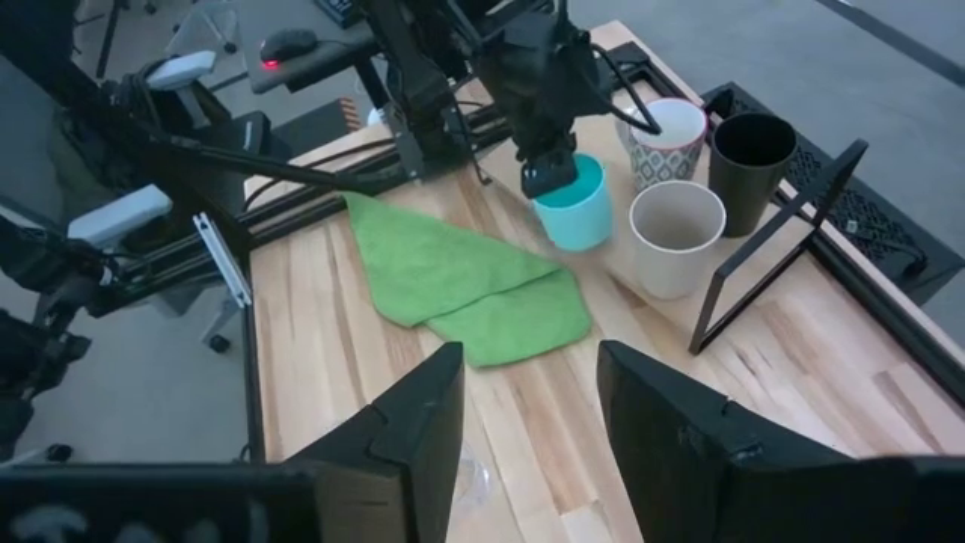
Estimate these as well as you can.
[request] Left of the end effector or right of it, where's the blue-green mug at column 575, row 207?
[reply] right
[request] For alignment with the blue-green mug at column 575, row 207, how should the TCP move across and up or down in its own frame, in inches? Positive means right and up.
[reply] [3.4, -2.5]
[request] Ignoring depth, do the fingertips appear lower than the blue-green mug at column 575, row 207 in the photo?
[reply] yes
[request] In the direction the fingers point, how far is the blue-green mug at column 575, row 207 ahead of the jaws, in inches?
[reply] 16.6
